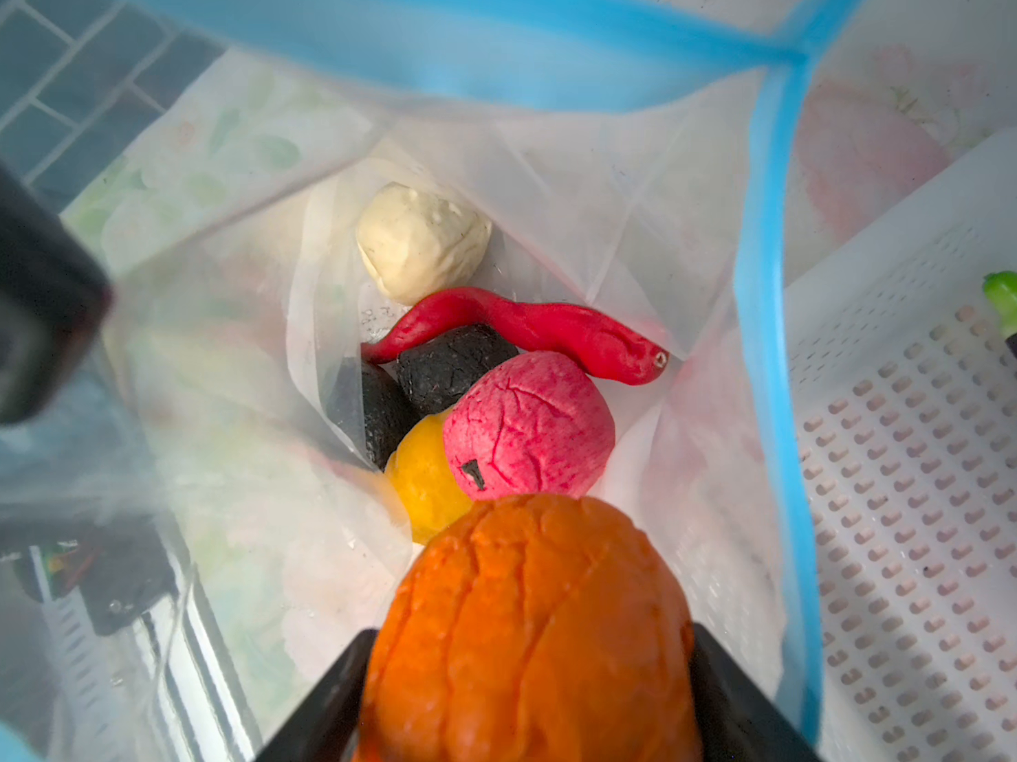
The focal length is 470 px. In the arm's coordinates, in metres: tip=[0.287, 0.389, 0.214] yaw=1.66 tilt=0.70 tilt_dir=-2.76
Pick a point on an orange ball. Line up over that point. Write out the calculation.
Orange ball: at (531, 633)
Where the gripper would land: (519, 651)
Error right in the image ≈ 0.008 m
Error up in the image ≈ 0.011 m
Image right, in the arm's axes = (cos(yaw), sin(yaw)) = (cos(1.66), sin(1.66)) = (-0.089, 0.996)
Image up, in the arm's axes = (-sin(yaw), cos(yaw)) = (-0.996, -0.089)
Move = error right × image right + error up × image up = 0.008 × (-0.089, 0.996) + 0.011 × (-0.996, -0.089) = (-0.012, 0.007) m
Target = tip + move = (0.287, 0.389) + (-0.012, 0.007) = (0.275, 0.396) m
Length of the move = √((-0.012)² + 0.007²) = 0.014 m
Lined up already (within 0.02 m)? 0.014 < 0.02, so yes
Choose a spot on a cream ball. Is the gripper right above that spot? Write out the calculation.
Cream ball: at (420, 240)
Where the gripper would land: (519, 651)
Error right in the image ≈ -0.089 m
Error up in the image ≈ 0.161 m
Image right, in the arm's axes = (cos(yaw), sin(yaw)) = (cos(1.66), sin(1.66)) = (-0.089, 0.996)
Image up, in the arm's axes = (-sin(yaw), cos(yaw)) = (-0.996, -0.089)
Move = error right × image right + error up × image up = -0.089 × (-0.089, 0.996) + 0.161 × (-0.996, -0.089) = (-0.152, -0.103) m
Target = tip + move = (0.287, 0.389) + (-0.152, -0.103) = (0.135, 0.286) m
Length of the move = √((-0.152)² + (-0.103)²) = 0.184 m
Lined up (within 0.02 m)? 0.184 ≥ 0.02, so no
